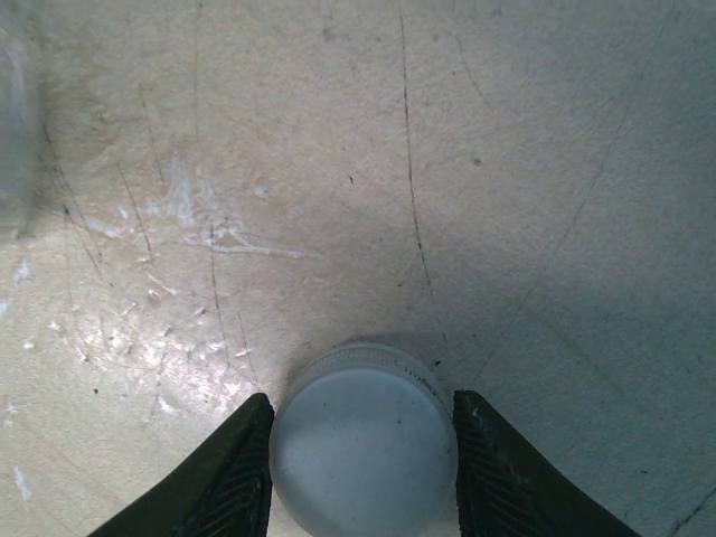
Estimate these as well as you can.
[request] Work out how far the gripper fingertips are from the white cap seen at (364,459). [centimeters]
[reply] 1.0cm
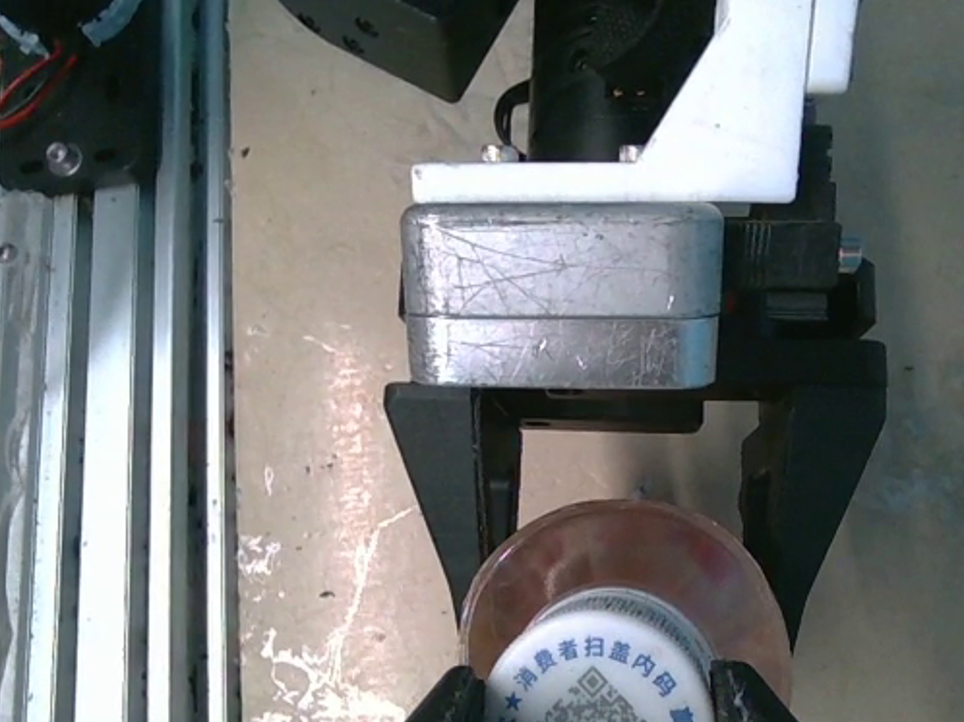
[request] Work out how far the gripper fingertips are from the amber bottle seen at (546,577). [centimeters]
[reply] 4.1cm
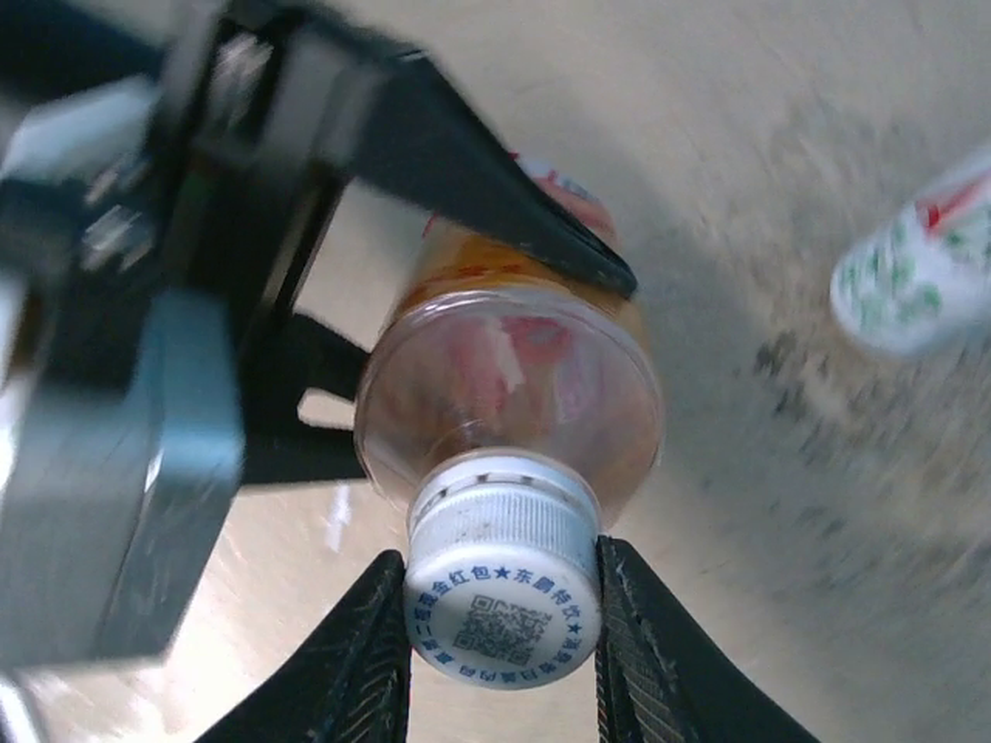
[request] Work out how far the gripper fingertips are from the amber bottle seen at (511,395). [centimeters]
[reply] 3.2cm
